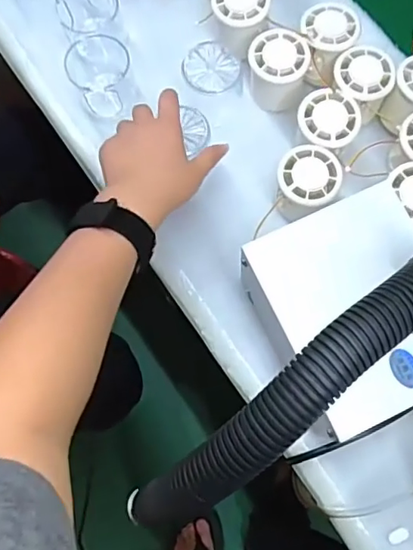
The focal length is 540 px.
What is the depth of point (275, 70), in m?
0.49
